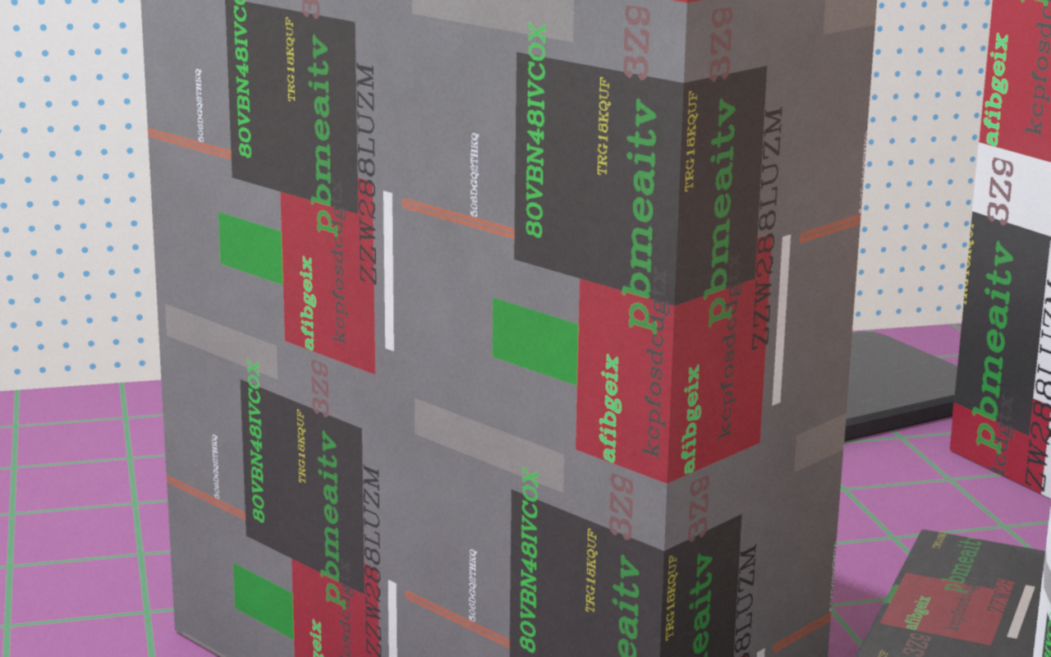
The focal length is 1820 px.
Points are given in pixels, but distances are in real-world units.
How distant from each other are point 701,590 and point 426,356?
0.258 ft

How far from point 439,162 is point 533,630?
0.103 meters

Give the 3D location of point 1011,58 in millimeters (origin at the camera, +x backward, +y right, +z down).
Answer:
(-574, 153, -85)

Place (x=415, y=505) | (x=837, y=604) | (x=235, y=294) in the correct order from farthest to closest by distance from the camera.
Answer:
(x=837, y=604), (x=235, y=294), (x=415, y=505)

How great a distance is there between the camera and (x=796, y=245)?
0.369 meters

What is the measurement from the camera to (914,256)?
110.6cm

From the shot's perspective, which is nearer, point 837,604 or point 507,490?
point 507,490

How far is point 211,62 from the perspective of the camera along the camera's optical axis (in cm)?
42.8

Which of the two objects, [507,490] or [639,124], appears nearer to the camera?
[639,124]

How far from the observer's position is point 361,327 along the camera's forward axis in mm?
411

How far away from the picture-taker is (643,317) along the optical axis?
0.350m

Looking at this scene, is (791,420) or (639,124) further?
(791,420)

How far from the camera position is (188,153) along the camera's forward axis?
44.3 cm

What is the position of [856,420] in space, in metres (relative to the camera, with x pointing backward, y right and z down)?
(-0.634, 0.115, 0.032)

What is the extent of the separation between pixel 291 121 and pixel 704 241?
0.372 ft

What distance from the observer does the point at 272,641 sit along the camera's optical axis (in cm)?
46.5

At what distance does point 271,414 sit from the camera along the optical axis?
0.443 metres

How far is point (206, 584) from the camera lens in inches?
18.94

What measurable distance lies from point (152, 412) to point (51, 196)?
353mm

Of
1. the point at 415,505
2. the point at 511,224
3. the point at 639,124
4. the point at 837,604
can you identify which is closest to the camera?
the point at 639,124

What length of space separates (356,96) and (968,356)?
0.958 feet

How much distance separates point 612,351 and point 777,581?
72mm

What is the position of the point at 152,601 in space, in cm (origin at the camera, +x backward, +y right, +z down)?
(-51.5, -10.5, 7.7)
